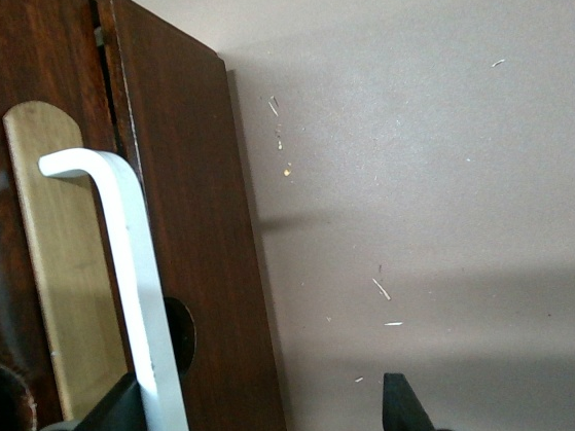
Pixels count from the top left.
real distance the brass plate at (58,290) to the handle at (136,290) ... 30mm.
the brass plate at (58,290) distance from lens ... 138mm.
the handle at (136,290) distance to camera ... 132mm.
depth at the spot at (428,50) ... 236mm.
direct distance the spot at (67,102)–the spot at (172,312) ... 98mm.
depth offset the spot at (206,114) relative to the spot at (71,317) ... 105mm.
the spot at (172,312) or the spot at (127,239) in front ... The spot at (127,239).
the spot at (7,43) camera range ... 141mm.
